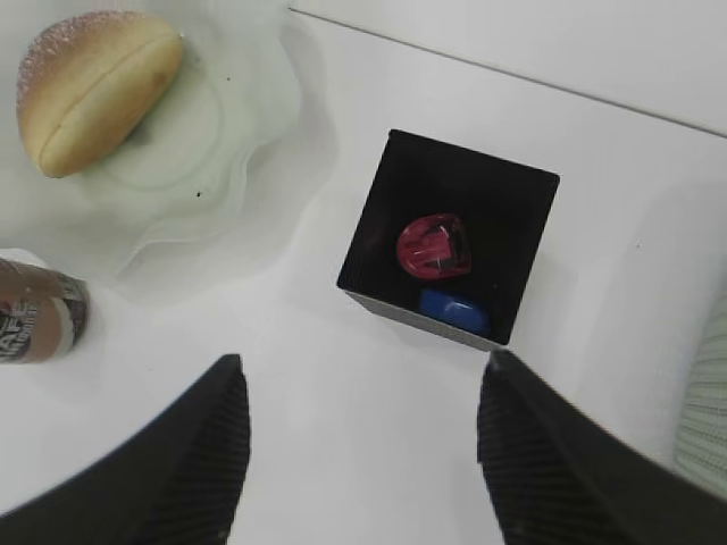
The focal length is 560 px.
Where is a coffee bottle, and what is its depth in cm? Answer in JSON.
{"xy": [34, 324], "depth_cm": 30.8}
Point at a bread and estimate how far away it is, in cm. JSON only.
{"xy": [97, 85], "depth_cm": 32.6}
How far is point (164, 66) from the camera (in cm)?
34.9
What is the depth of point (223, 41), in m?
0.375
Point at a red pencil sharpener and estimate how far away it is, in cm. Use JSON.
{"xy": [432, 245], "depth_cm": 29.6}
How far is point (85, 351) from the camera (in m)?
0.357
